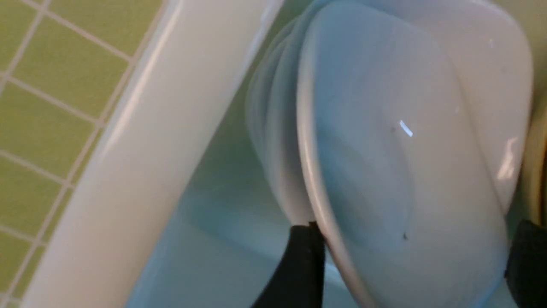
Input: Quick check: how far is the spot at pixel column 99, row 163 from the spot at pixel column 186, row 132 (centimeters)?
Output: About 1.9 cm, straight-line.
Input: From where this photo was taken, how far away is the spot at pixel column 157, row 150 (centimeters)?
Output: Depth: 8.2 cm.
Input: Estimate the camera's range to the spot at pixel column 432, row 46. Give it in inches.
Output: Estimated at 7.2 in.
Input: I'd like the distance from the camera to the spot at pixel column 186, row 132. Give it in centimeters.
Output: Around 8.2 cm.
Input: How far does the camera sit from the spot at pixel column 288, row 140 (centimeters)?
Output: Close to 16.7 cm.
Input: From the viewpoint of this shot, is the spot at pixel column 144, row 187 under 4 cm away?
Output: No
